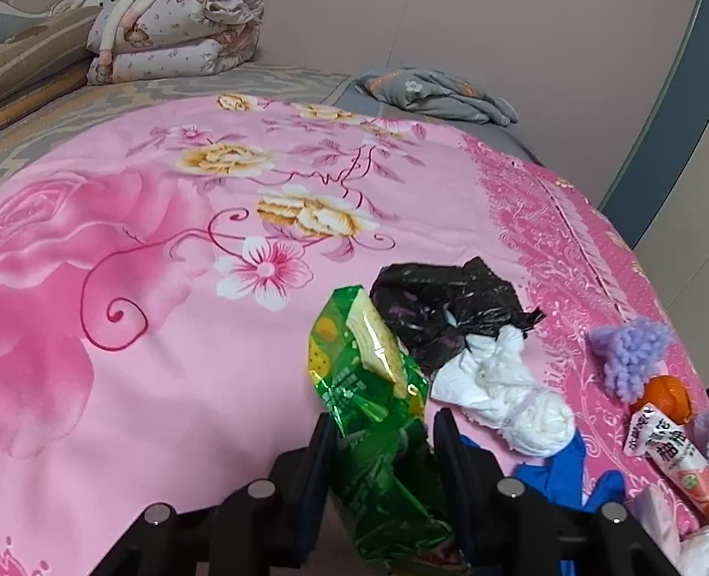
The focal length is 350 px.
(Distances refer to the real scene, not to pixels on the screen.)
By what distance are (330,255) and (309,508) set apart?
190 millimetres

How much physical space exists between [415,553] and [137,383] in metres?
0.149

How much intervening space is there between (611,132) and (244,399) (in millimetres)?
1818

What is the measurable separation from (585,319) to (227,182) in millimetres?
334

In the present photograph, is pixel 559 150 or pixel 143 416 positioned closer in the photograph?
pixel 143 416

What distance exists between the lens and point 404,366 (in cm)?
11.3

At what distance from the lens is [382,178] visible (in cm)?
37.0

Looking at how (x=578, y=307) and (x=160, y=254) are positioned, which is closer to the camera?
(x=160, y=254)

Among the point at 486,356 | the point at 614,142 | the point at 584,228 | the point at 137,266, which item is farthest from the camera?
the point at 614,142

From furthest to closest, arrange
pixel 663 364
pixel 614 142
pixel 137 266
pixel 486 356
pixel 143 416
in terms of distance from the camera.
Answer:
pixel 614 142 > pixel 663 364 > pixel 137 266 > pixel 486 356 > pixel 143 416

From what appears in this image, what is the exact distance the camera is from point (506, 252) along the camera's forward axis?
308 mm

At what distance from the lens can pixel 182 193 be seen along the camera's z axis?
0.871ft

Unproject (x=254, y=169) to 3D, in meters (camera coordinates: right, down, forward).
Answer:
(-0.100, -0.119, 0.328)

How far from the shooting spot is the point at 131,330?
0.549ft

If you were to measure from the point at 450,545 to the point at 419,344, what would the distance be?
0.098 m

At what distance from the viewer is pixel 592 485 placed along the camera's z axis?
0.144m

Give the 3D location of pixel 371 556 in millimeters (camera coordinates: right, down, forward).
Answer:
(3, 76, 80)

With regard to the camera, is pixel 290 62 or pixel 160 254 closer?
pixel 160 254

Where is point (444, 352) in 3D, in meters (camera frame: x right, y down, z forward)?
(0.044, 0.031, 0.167)

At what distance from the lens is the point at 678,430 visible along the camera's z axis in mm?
150

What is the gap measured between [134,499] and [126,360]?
0.251 ft

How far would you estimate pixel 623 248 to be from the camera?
0.443 meters

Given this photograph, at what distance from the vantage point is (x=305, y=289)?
0.218 metres
